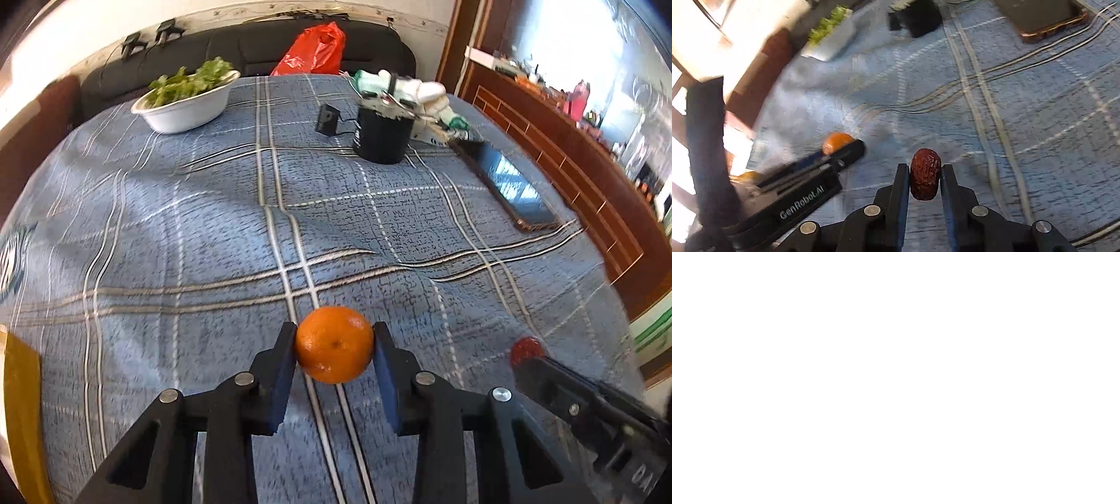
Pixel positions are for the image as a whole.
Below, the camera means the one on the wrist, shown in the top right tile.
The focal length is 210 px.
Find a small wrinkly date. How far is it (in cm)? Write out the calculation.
Position in the image: (925, 179)
Opposite edges: (922, 200), (927, 148)
Apparent size = sqrt((927 - 922)^2 + (200 - 148)^2) = 52 px
Physical size ≈ 3.0 cm
Depth = focal length * physical size / apparent size = 210 * 3.0 / 52 = 12.1 cm
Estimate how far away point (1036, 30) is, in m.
0.157
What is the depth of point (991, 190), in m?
0.109
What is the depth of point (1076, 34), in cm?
13.9
